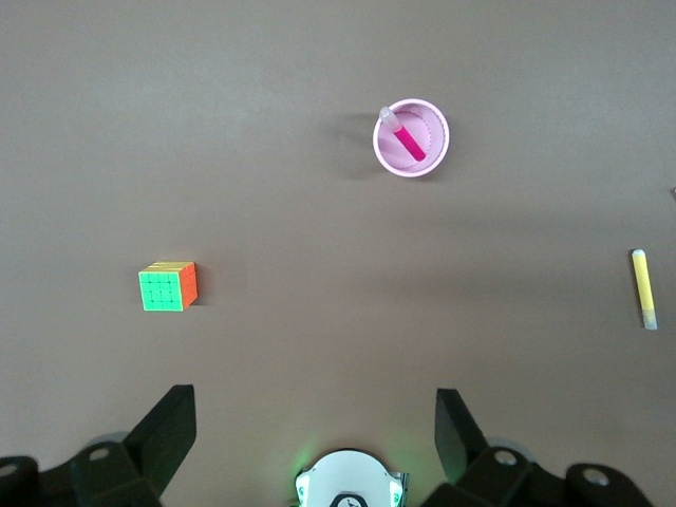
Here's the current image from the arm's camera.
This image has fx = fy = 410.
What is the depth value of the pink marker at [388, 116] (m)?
The z-distance from the camera to the pink marker at [388, 116] is 0.463 m.

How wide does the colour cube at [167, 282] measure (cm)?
The breadth of the colour cube at [167, 282] is about 7.6 cm.

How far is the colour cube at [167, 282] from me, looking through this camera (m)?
The distance from the camera to the colour cube at [167, 282] is 0.582 m.

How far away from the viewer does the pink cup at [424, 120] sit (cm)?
The pink cup at [424, 120] sits 54.7 cm from the camera.

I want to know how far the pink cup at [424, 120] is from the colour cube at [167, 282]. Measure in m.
Between the pink cup at [424, 120] and the colour cube at [167, 282], the distance is 0.422 m.

